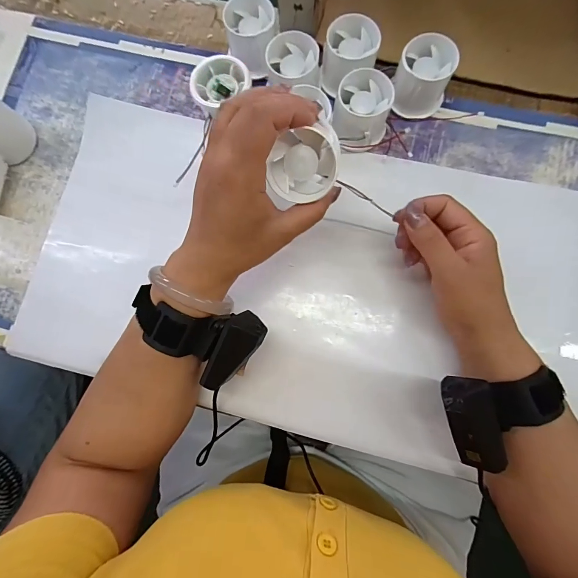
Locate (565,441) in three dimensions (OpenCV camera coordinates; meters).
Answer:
(0.213, 0.118, 0.250)

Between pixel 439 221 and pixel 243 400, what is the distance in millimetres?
235

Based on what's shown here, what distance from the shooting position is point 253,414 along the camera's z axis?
0.308 meters

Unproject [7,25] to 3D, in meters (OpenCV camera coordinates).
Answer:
(-0.328, -0.307, 0.378)

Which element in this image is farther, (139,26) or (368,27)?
(139,26)

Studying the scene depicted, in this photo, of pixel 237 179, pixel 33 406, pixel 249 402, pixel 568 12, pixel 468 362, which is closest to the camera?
pixel 237 179

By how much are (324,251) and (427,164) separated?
0.144m

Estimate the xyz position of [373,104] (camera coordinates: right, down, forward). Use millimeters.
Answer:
(81, -176, 310)

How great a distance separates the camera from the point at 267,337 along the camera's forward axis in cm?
31.5

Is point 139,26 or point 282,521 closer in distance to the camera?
point 282,521

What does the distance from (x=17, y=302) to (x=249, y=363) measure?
0.255m

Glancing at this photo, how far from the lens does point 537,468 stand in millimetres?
252

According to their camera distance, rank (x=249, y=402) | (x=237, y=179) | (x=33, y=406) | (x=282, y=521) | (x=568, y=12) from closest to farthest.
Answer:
(x=237, y=179) → (x=282, y=521) → (x=249, y=402) → (x=568, y=12) → (x=33, y=406)

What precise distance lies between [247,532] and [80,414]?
166 mm

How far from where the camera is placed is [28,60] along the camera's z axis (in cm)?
38.1

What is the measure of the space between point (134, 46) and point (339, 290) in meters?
0.369

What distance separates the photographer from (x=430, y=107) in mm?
336

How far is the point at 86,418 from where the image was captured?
0.265m

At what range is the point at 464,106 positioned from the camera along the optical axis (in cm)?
34.2

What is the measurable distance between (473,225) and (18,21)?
546 mm

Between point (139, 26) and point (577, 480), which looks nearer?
point (577, 480)

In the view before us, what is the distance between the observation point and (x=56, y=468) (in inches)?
10.00

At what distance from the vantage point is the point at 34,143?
36.7 cm
